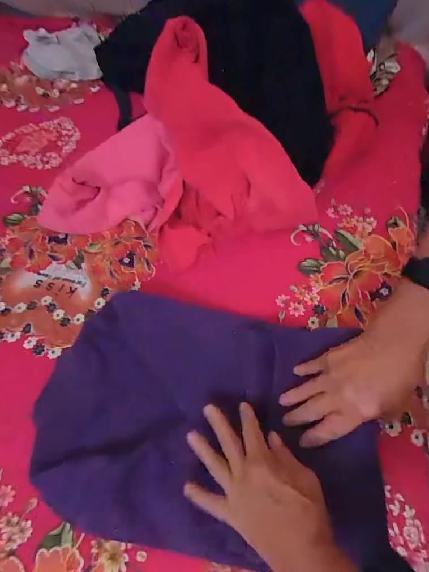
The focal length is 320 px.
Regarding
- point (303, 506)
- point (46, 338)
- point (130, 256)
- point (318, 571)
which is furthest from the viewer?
point (130, 256)

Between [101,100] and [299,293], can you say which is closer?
[299,293]

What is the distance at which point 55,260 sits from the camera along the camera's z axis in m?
0.583

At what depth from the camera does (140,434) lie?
418 mm

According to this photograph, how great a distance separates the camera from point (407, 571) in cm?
24.2

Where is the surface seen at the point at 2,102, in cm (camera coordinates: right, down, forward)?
(-50.8, -43.9, 77.8)

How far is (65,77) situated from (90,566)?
0.982m

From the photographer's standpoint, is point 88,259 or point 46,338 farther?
point 88,259

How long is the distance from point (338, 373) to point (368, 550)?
0.476ft

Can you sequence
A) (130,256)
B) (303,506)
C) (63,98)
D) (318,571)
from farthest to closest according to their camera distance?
1. (63,98)
2. (130,256)
3. (303,506)
4. (318,571)

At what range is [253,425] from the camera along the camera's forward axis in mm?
350

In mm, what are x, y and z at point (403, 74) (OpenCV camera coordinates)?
(488, -545, 837)

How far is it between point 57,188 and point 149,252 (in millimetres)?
201

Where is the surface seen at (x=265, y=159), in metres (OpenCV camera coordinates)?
(0.087, -0.215, 0.555)

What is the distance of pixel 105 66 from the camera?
80.3 cm

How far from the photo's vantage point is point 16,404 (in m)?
0.469

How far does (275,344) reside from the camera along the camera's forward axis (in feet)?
1.474

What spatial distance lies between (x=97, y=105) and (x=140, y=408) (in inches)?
28.26

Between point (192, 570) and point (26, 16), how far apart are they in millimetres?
1277

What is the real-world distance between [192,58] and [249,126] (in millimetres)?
146

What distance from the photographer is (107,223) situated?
23.58 inches

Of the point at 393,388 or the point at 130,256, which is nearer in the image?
the point at 393,388

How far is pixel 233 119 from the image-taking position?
1.712ft
